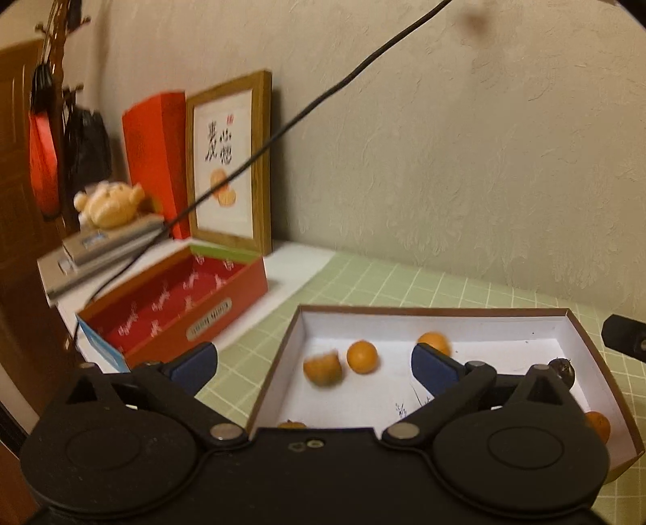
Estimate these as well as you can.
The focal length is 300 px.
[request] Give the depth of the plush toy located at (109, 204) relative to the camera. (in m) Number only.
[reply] 0.574
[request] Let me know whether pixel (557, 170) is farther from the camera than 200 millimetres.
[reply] yes
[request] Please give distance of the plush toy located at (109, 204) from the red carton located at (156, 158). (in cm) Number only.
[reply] 15.7
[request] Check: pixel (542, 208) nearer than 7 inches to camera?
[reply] no
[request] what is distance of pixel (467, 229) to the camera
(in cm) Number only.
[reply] 41.4
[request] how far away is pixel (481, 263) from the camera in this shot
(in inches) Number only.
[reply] 16.7
